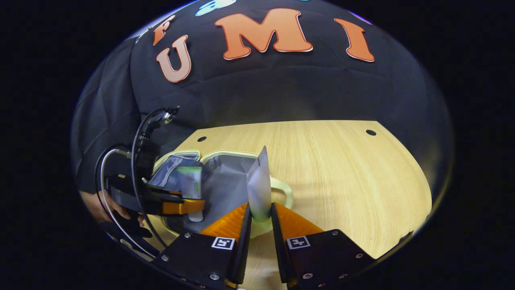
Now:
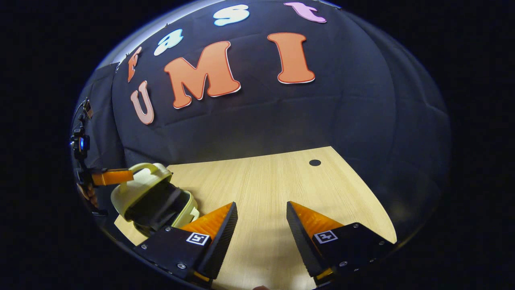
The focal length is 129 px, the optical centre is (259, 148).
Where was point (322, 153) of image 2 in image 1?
[373, 125]
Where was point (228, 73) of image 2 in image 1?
[300, 34]
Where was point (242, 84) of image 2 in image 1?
[313, 46]
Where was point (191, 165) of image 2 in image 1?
[232, 128]
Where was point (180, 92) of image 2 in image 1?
[237, 43]
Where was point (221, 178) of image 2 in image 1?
[280, 140]
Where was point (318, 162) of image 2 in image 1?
[374, 133]
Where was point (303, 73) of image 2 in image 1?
[366, 53]
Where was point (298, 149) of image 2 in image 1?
[350, 119]
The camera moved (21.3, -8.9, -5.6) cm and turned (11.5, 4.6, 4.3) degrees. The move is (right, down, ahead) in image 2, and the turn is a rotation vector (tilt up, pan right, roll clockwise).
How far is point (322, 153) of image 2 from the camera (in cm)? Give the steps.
Match in image 1: (373, 125)
Lens distortion: too large to triangulate
Depth ≈ 57.1 cm
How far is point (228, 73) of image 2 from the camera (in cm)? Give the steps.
Match in image 1: (300, 34)
Lens distortion: too large to triangulate
Depth ≈ 42.3 cm
